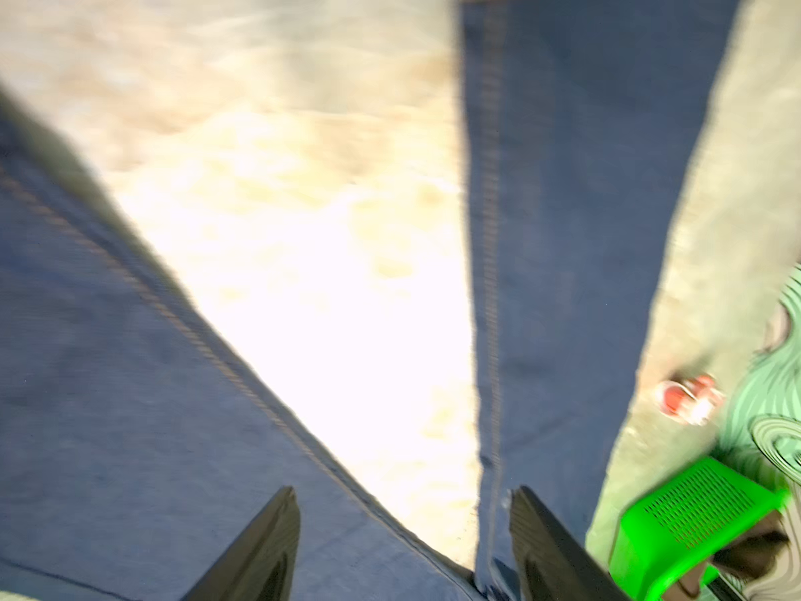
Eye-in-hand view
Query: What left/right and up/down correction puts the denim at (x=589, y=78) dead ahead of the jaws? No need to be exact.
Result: 9 centimeters to the right, then 11 centimeters up
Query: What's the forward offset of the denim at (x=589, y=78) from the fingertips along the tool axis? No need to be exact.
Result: ~13 centimeters
